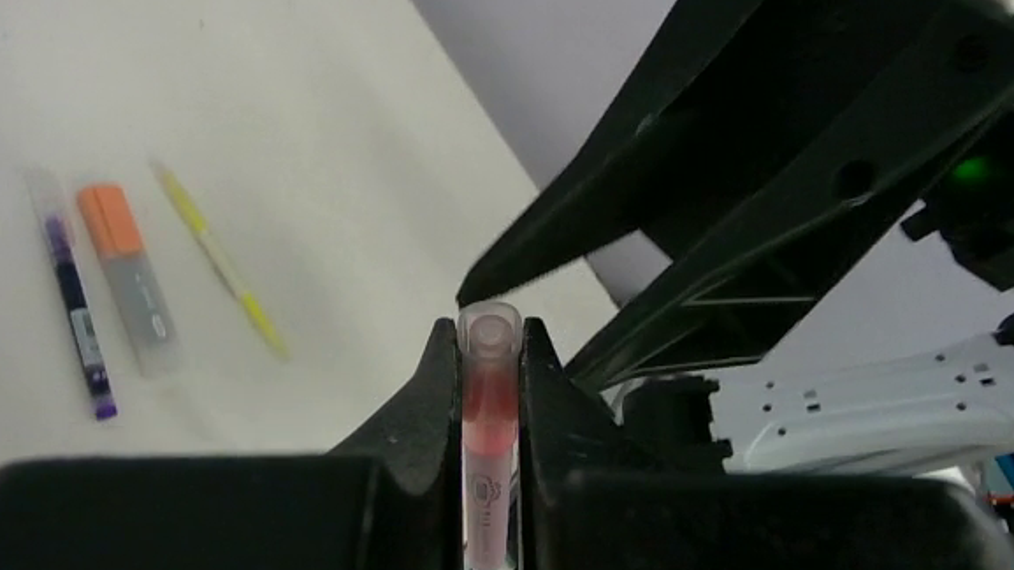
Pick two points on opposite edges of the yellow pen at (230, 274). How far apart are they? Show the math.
True size: about 15.0 cm
Edges: (155, 160), (284, 357)
Apparent size = sqrt((284 - 155)^2 + (357 - 160)^2) = 235 px
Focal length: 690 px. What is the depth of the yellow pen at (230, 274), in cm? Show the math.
Distance from the camera = focal length * true size / apparent size = 690 * 15.0 / 235 = 44.0 cm
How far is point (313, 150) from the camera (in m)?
0.54
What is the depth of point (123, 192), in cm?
39.6
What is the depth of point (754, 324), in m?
0.19
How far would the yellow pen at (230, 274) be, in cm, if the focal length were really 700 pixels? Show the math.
Distance from the camera = focal length * true size / apparent size = 700 * 15.0 / 235 = 44.7 cm
